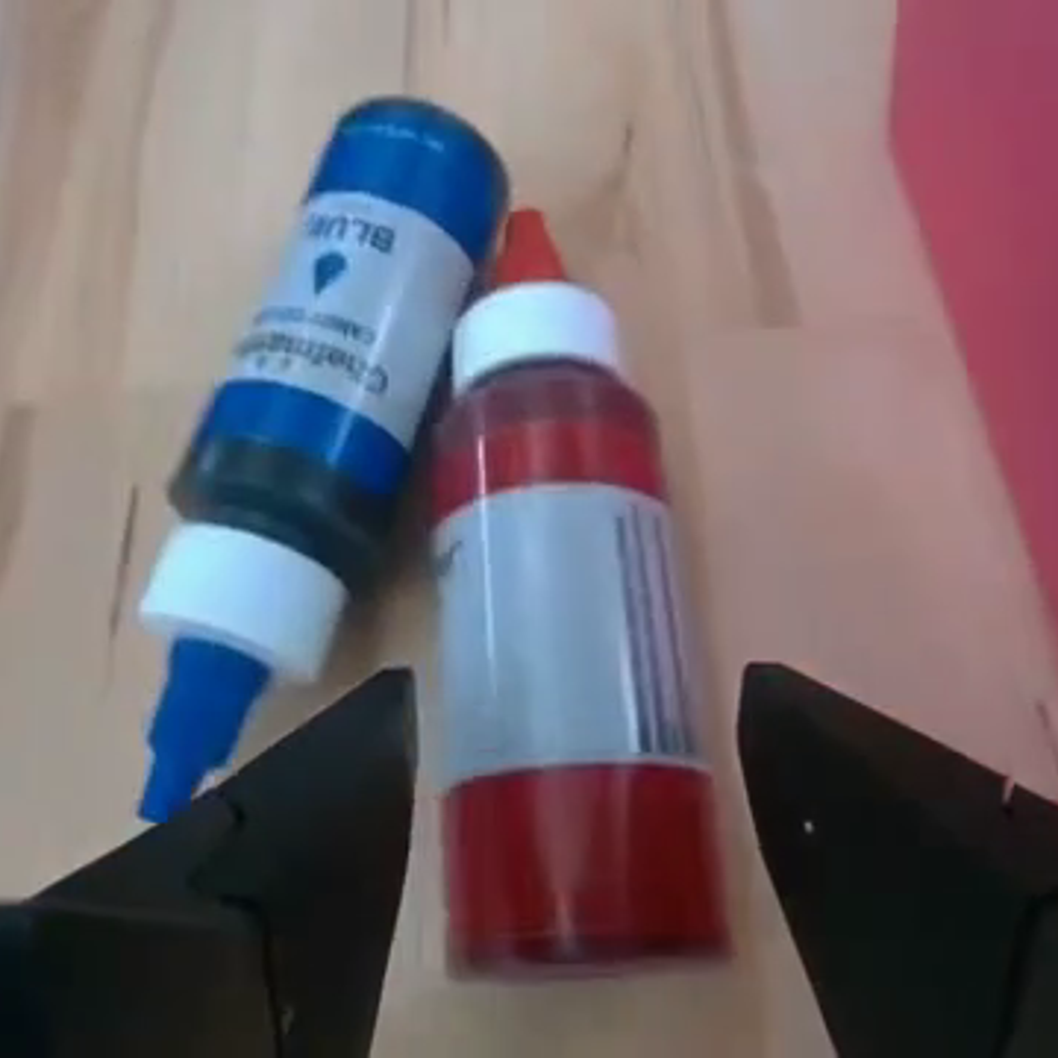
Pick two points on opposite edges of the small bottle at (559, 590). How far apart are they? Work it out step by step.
True size ≈ 3.1 cm
Edges: (443, 602), (674, 579)
Size in pixels = √((674 − 443)² + (602 − 579)²) = 232 px
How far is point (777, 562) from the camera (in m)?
0.15
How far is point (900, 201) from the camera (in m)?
0.18
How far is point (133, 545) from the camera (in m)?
0.17
